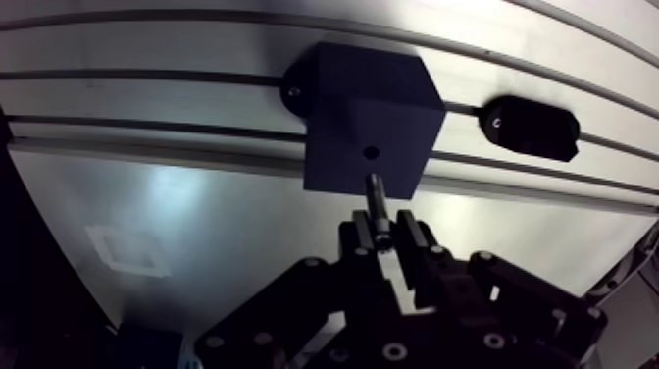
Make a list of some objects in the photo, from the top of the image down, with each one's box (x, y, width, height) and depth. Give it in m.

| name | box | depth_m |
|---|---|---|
| black plastic part | [280, 42, 166, 157] | 0.204 |
| black plastic part | [479, 96, 102, 66] | 0.262 |

